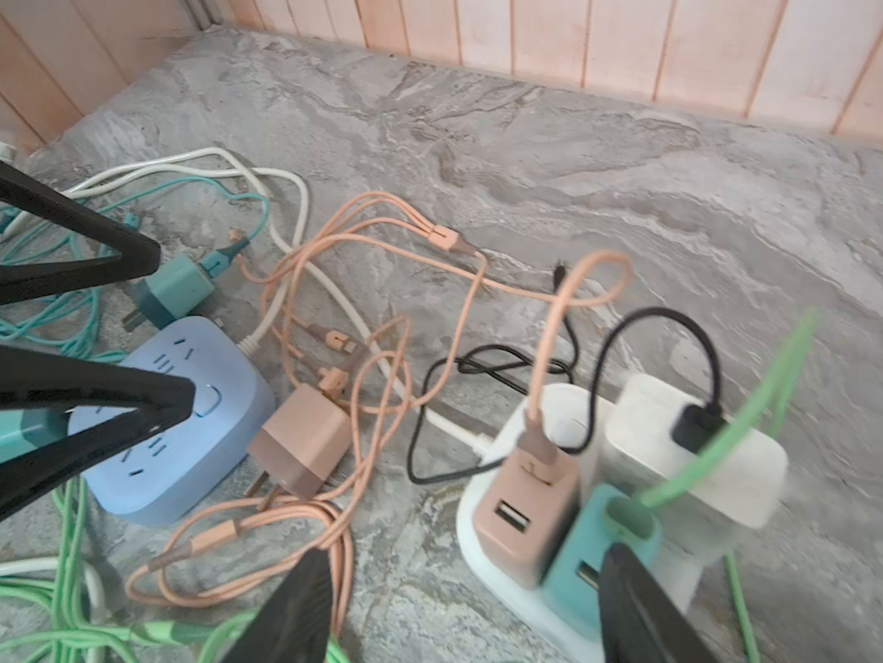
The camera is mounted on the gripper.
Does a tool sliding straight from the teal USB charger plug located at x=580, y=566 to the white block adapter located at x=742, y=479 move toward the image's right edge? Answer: yes
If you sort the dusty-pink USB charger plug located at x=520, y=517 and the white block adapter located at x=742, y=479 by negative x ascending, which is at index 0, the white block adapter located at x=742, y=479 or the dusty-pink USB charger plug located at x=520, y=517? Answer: the white block adapter
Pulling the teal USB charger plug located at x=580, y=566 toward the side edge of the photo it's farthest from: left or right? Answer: left
